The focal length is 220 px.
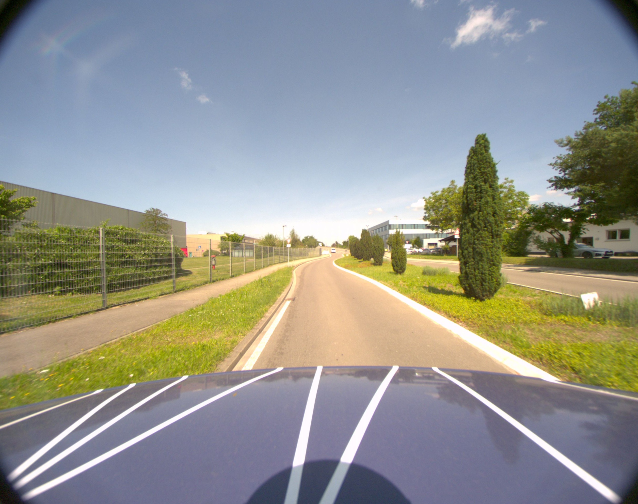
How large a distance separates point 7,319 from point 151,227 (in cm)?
6850

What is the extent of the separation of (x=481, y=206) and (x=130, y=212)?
69869mm

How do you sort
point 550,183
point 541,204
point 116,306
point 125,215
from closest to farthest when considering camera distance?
1. point 116,306
2. point 550,183
3. point 541,204
4. point 125,215

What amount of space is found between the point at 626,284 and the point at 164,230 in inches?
3203

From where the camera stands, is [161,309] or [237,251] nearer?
[161,309]

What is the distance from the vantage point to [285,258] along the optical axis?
30952 mm

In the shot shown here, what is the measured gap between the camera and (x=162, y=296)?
305 inches

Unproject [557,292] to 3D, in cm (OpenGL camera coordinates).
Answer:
(845, -137, -797)

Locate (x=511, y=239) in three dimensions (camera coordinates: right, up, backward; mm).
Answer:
(19080, 1456, -22330)

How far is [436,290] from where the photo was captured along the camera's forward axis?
28.4 feet

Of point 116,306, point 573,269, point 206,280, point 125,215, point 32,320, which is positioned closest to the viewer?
point 32,320

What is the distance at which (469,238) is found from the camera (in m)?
5.57

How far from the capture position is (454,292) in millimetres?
8605

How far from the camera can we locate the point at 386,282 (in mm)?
10945

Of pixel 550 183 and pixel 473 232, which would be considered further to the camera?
pixel 550 183

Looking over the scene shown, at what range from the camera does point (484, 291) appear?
17.7 feet

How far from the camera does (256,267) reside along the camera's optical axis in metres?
18.3

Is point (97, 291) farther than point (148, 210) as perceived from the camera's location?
No

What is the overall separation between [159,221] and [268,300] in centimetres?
7278

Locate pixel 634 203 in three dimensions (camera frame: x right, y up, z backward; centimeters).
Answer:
(1463, 238, -1042)

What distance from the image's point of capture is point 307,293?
8.98 meters

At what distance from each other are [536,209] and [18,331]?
31190 mm

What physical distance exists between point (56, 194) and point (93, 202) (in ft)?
21.0
